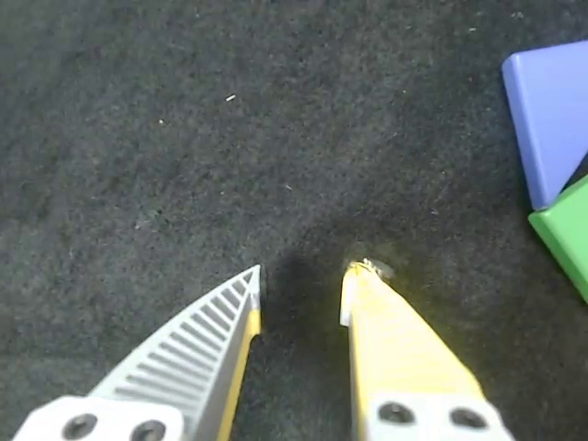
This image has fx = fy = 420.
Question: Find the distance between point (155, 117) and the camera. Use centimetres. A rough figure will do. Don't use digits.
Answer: Fourteen centimetres

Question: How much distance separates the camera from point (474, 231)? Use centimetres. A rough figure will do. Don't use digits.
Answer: Thirteen centimetres

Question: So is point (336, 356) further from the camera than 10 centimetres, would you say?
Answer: Yes

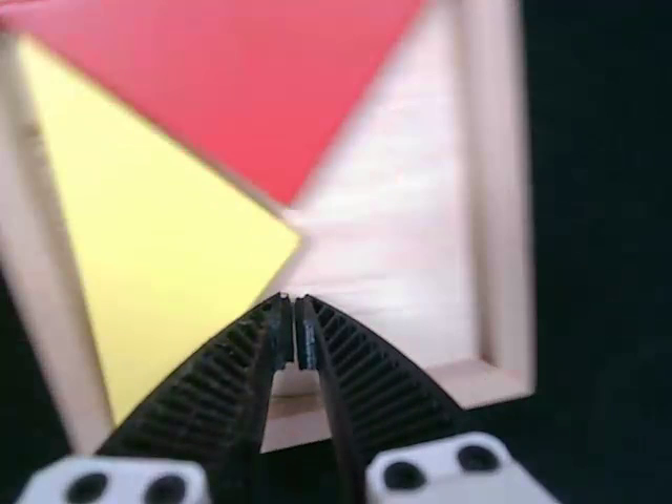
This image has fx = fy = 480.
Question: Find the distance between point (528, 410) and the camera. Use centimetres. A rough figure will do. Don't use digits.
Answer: Fifteen centimetres

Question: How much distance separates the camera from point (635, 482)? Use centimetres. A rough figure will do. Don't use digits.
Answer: Seventeen centimetres

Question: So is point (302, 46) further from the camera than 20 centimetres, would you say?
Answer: No

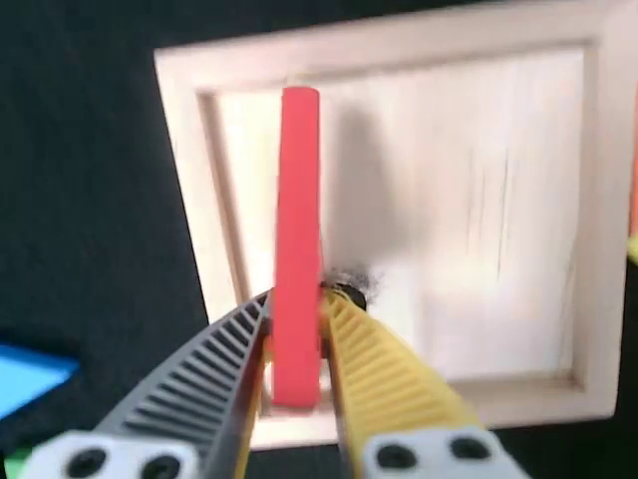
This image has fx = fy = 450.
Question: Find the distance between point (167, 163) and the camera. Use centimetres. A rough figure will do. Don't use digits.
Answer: Thirteen centimetres

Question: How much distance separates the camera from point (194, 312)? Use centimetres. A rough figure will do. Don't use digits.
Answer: Fourteen centimetres

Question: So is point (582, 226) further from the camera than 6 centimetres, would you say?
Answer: Yes

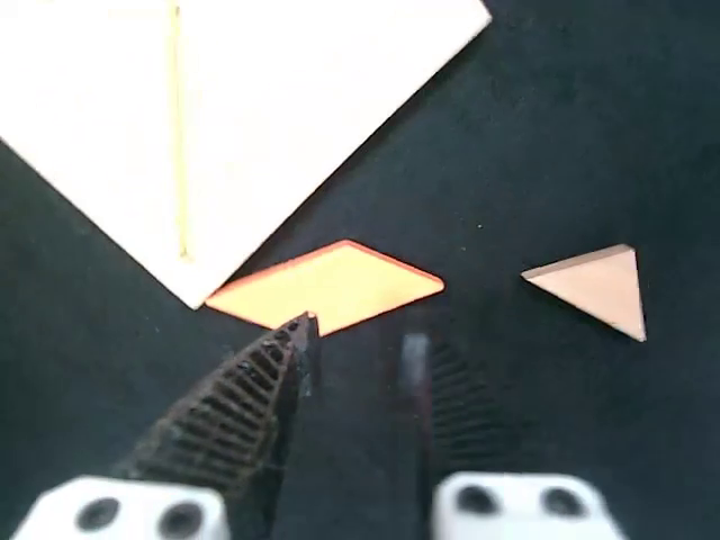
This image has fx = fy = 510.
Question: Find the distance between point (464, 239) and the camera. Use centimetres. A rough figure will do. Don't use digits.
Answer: Seventeen centimetres

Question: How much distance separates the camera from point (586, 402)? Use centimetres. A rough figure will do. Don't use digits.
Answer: Nineteen centimetres

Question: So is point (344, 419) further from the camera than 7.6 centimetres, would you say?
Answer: Yes

